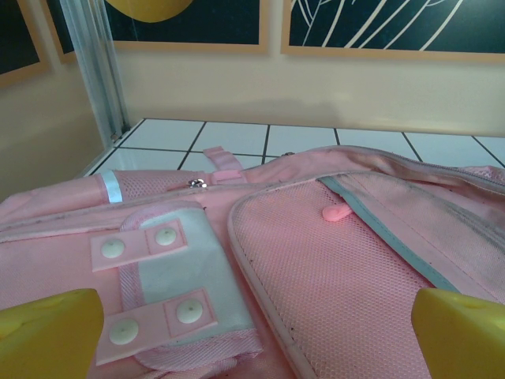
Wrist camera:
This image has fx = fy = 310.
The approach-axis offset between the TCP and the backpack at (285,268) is 8cm.
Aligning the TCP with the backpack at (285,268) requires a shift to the right.
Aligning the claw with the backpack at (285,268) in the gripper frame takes 2cm right and 5cm down.
